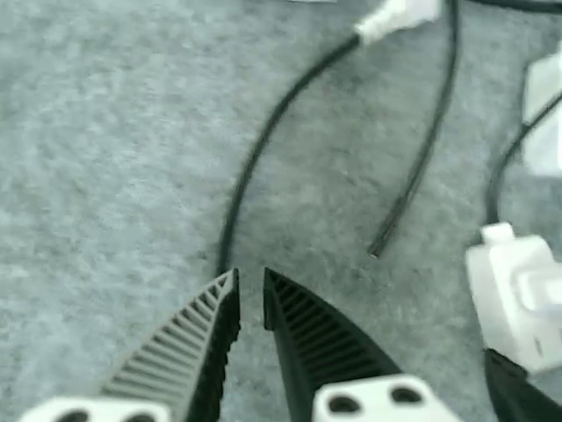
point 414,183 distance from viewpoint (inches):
6.6
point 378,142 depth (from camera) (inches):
6.6
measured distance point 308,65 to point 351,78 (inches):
0.8
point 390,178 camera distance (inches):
6.6
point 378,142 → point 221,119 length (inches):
2.6
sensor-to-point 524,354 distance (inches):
5.9
